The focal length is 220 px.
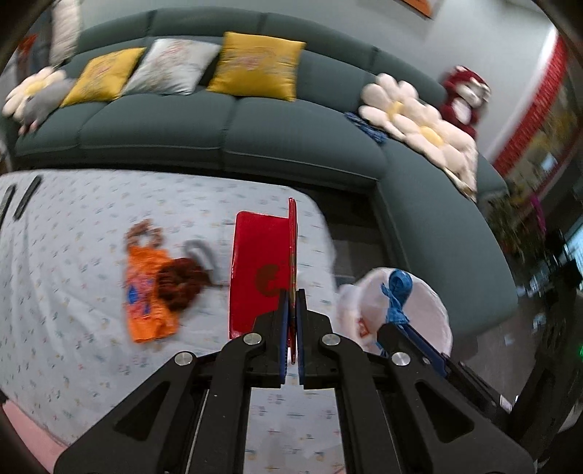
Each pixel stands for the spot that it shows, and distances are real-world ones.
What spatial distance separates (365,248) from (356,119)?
2.199ft

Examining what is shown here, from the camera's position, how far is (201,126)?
2.378 feet

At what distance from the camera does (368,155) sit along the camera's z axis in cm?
89.7

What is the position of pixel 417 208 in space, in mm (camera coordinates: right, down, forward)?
(467, -108, 744)

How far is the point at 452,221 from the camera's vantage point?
73.7 centimetres

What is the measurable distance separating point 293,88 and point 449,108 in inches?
48.34

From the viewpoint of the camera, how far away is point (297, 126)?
84.3cm

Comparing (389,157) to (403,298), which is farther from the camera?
(389,157)

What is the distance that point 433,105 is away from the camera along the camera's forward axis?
122.2 centimetres

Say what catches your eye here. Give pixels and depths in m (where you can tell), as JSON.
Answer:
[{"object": "flat red envelope", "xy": [261, 270]}, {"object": "orange wrapper", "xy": [144, 295], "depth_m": 0.270}, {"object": "beaded ring", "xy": [142, 232]}, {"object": "grey cloth", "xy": [199, 250], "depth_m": 0.341}, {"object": "brown scrunchie", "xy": [180, 279], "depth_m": 0.294}, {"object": "dark green sofa", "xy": [292, 135], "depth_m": 0.811}]

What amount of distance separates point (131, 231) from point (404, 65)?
1.74 meters

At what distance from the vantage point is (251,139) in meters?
0.77

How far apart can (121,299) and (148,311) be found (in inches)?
2.51

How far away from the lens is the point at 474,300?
1.811ft

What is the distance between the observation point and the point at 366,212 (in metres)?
1.27

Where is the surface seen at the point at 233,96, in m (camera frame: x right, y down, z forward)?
(-0.294, -0.705, 0.940)

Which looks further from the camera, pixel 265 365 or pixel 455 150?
pixel 455 150

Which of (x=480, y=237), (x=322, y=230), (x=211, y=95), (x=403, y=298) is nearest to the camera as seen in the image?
(x=403, y=298)
